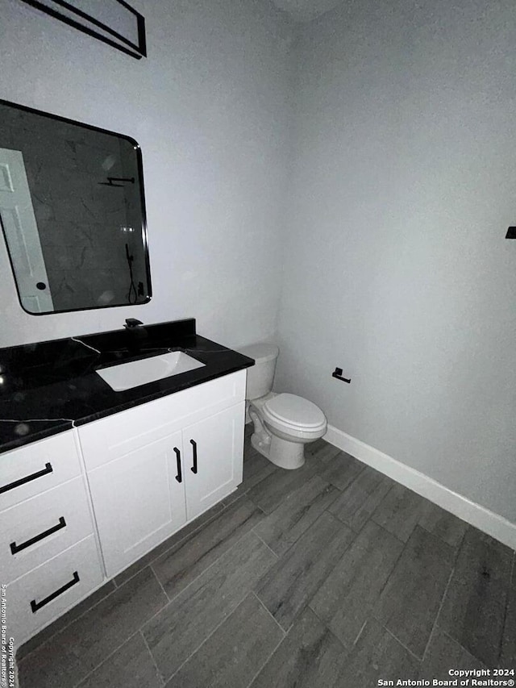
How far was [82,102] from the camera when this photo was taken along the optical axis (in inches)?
42.6

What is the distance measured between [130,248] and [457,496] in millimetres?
2251

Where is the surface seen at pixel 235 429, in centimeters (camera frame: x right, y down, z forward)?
(-12, 46, 146)

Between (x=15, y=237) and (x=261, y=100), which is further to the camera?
(x=261, y=100)

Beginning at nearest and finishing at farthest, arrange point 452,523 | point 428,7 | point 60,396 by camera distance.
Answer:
point 60,396
point 428,7
point 452,523

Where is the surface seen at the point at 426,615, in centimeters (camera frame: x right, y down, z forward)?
(70, 113, 113)

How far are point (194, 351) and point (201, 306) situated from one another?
37 cm

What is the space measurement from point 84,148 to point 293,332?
1608 mm

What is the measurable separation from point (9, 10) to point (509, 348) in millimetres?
2315

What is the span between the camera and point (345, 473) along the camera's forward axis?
6.01 feet

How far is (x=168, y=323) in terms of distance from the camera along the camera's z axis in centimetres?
155

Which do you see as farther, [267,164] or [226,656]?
[267,164]

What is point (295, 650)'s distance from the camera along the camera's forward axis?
101 centimetres

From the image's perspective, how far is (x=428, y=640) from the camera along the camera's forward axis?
1056 mm

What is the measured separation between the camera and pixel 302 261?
197 centimetres

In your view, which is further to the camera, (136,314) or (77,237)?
(136,314)

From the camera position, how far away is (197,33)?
126 centimetres

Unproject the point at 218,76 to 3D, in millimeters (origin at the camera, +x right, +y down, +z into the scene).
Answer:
(-203, -1361, 1383)

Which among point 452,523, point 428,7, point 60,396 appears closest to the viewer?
point 60,396

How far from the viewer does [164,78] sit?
124 centimetres

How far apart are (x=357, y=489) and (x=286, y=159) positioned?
7.31 ft

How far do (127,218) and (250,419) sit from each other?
162 cm

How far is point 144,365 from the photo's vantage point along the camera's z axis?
1.39 meters
